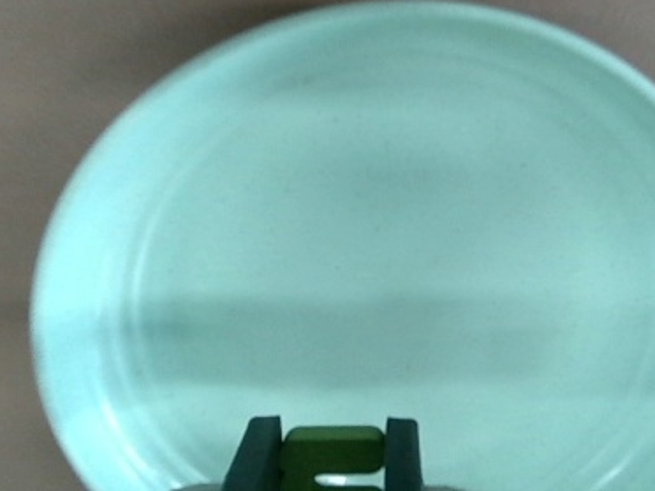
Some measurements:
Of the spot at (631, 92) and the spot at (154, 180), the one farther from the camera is the spot at (154, 180).
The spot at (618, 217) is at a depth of 18.9 cm.
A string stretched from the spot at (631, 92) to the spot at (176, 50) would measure 11.7 cm.
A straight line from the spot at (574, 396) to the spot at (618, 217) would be 6.2 cm long.
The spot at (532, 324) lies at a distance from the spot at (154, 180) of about 11.9 cm.
